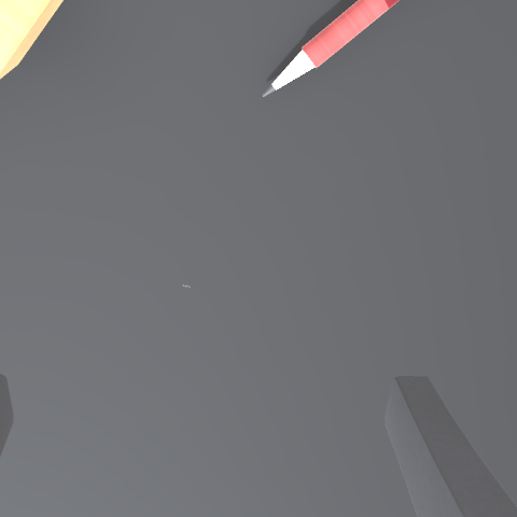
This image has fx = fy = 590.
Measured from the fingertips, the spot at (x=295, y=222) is 11.7cm away.
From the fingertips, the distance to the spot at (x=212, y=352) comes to 13.5cm.
